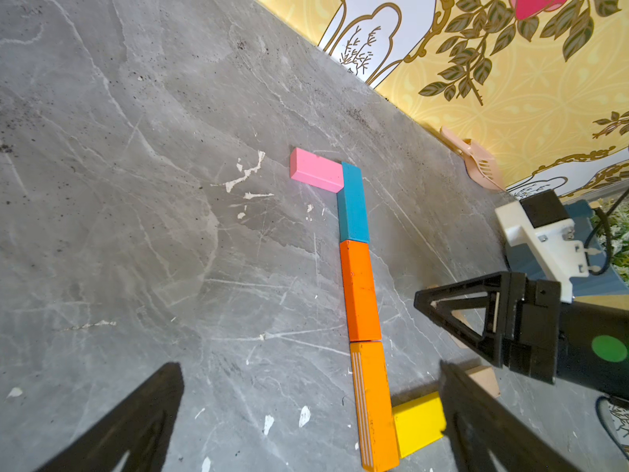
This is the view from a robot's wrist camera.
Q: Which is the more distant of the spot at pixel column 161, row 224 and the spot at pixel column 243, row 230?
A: spot at pixel column 243, row 230
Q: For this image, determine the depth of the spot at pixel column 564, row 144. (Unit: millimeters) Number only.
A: 539
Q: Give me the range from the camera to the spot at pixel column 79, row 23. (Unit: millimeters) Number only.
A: 200
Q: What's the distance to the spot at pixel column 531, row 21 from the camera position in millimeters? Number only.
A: 370
